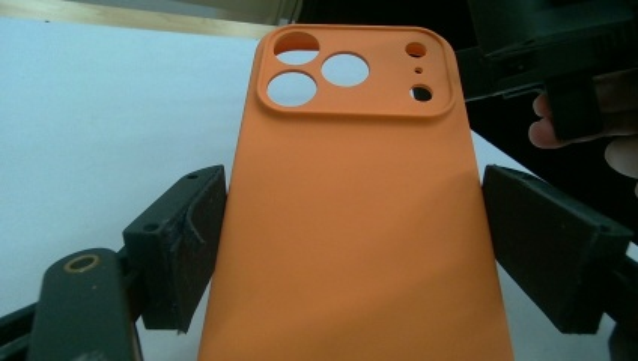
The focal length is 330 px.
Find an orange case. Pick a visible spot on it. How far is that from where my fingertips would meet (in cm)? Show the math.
Where the fingertips would meet: at (348, 199), depth ≈ 11.2 cm
Orange case: at (355, 277), depth ≈ 8.7 cm
Forward = object depth − fingertip depth = 8.7 − 11.2 = -2.5 cm
Right of the fingertips ≈ 0.0 cm
Down from the fingertips ≈ 1.9 cm
Straight-line distance = √(forward² + right² + down²) = √((-2.5)² + 0.0² + 1.9²) = 3.1 cm
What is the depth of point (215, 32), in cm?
41.6
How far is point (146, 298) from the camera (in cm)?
6.9
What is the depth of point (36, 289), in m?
0.122
